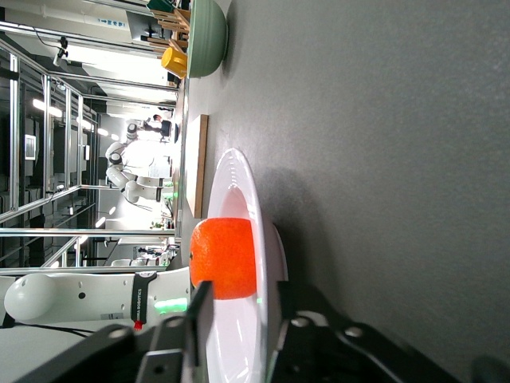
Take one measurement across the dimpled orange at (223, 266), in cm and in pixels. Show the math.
True size ≈ 5.6 cm
Edge pixels: (223, 218), (223, 298)
Apparent size = 298 − 218 = 80 px
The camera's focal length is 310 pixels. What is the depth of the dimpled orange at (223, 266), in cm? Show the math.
Depth = focal length × true size ÷ apparent size = 310 × 5.6 ÷ 80 = 21.7 cm
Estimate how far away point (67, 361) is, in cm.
9.6
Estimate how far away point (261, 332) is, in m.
0.142
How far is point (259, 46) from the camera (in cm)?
31.6
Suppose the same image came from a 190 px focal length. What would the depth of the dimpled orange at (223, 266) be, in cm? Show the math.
Depth = focal length × true size ÷ apparent size = 190 × 5.6 ÷ 80 = 13.3 cm
